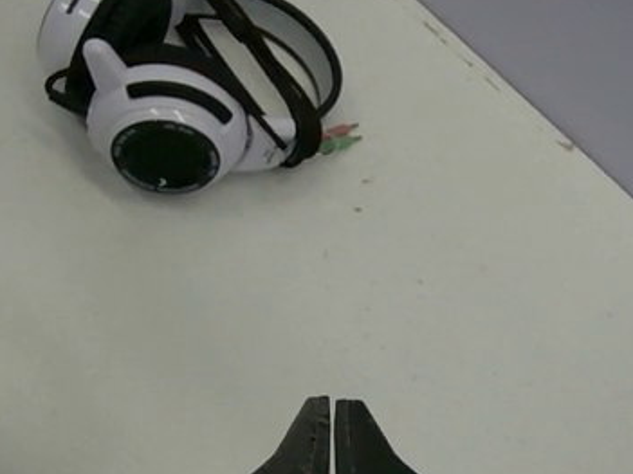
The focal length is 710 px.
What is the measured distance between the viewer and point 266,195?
51.5 centimetres

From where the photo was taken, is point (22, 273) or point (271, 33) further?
point (271, 33)

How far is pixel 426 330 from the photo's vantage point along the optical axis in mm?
503

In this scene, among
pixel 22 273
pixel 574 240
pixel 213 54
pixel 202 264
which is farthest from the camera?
pixel 574 240

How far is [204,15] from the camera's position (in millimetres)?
540

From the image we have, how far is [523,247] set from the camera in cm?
55.9

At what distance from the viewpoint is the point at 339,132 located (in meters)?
0.554

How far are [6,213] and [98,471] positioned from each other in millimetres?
174

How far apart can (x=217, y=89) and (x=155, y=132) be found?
0.045m

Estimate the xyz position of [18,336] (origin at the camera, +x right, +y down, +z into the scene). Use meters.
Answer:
(-0.178, 0.060, 0.425)

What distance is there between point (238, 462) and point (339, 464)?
0.343 meters

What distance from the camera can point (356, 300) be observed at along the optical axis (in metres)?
0.498

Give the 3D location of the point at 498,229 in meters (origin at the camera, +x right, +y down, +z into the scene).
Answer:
(0.144, -0.005, 0.559)

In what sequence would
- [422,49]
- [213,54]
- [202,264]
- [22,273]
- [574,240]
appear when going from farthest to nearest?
[422,49]
[574,240]
[213,54]
[202,264]
[22,273]

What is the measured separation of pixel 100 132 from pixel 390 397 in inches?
9.88

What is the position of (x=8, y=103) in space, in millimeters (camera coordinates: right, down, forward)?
(-207, -89, 491)

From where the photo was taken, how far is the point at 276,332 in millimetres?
471

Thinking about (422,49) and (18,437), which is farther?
(422,49)

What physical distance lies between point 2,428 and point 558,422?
36.9 cm

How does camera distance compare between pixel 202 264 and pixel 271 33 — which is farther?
pixel 271 33

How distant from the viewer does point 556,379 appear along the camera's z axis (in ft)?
1.688

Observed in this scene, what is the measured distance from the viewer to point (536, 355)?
1.702 ft

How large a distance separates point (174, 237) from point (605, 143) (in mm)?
371
